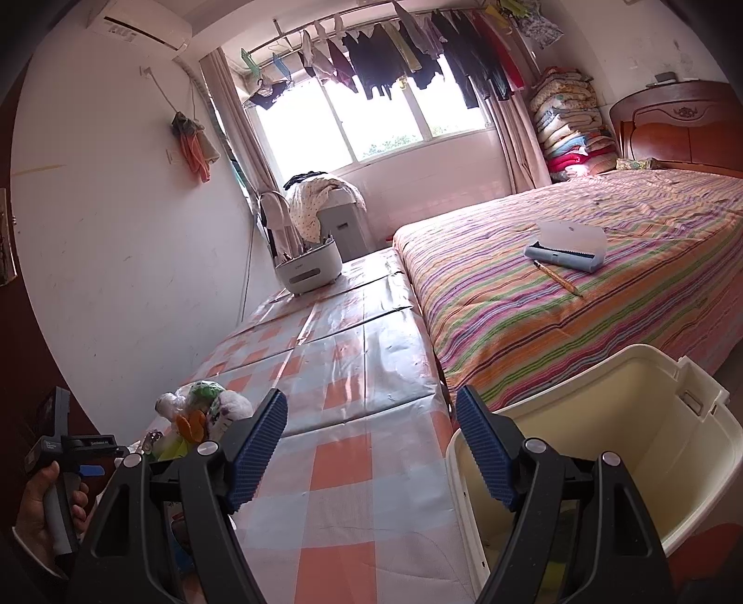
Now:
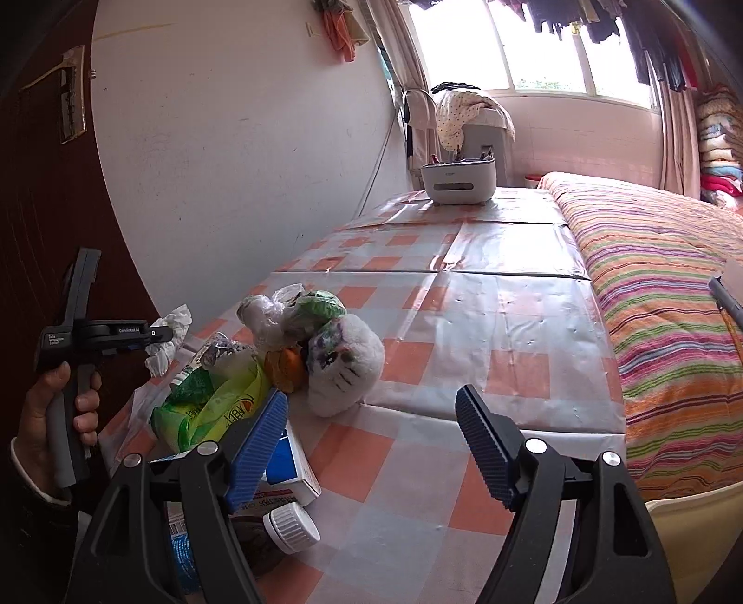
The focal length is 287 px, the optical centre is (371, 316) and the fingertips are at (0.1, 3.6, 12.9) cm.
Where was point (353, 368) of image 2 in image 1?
[229, 417]
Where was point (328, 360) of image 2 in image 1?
[215, 419]
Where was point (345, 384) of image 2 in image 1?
[227, 428]
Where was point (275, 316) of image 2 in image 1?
[180, 404]
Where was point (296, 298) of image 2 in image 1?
[190, 390]
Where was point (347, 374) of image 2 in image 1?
[227, 422]
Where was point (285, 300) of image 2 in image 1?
[185, 394]
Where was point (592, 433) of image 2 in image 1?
[404, 403]
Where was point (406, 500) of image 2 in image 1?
[281, 486]
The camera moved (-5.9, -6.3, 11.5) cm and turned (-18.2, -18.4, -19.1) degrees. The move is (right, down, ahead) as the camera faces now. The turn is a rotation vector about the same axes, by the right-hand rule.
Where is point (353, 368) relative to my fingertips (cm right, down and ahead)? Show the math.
Match in image 1: (229, 417)
Lens distortion: too large to triangulate
Estimated depth ≈ 21.0 cm
Right of the camera = (x − centre x) × depth ÷ focal length = (353 − 371) × 21.0 ÷ 287 = -1.3 cm
Down from the camera = (y − centre y) × depth ÷ focal length = (368 − 316) × 21.0 ÷ 287 = 3.8 cm
From the fingertips = (right, down, depth) − fingertips = (-1.3, 3.8, 21.0) − (0.1, 3.6, 12.9) = (-1.4, 0.2, 8.1) cm
Between the fingers? no
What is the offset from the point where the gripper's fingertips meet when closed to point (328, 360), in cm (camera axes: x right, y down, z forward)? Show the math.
Match in image 1: (215, 419)
Lens distortion: too large to triangulate
Estimated depth ≈ 22.2 cm
Right of the camera = (x − centre x) × depth ÷ focal length = (328 − 371) × 22.2 ÷ 287 = -3.3 cm
Down from the camera = (y − centre y) × depth ÷ focal length = (360 − 316) × 22.2 ÷ 287 = 3.4 cm
From the fingertips = (right, down, depth) − fingertips = (-3.3, 3.4, 22.2) − (0.1, 3.6, 12.9) = (-3.4, -0.2, 9.3) cm
Between the fingers? no
